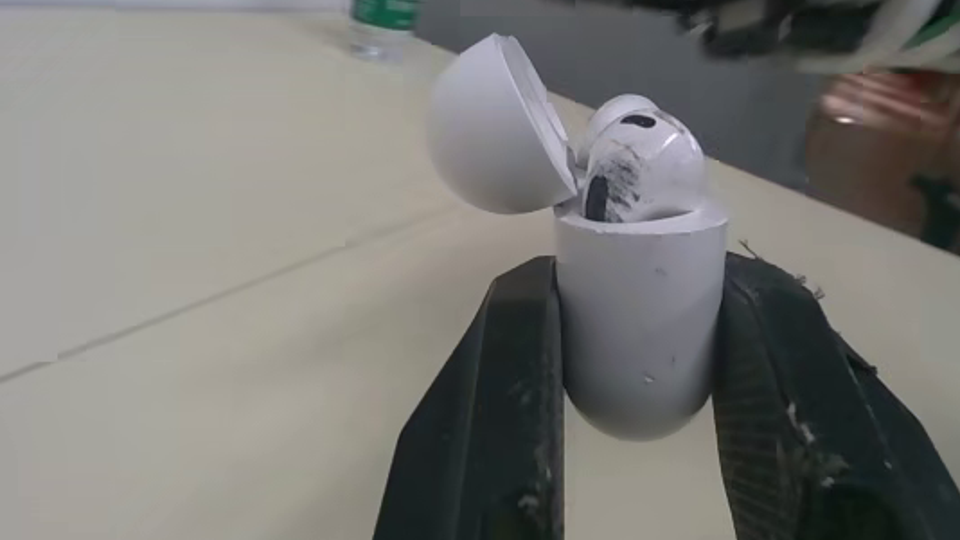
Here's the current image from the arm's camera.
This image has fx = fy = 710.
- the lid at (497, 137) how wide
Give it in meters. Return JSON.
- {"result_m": 0.016}
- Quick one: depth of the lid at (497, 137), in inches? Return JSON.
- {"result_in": 3.2}
